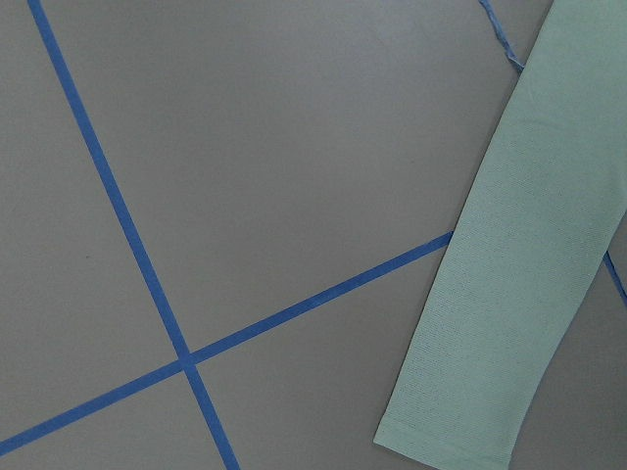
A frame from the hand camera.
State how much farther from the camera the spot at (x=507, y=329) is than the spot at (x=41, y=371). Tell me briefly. 2.2 inches, approximately.
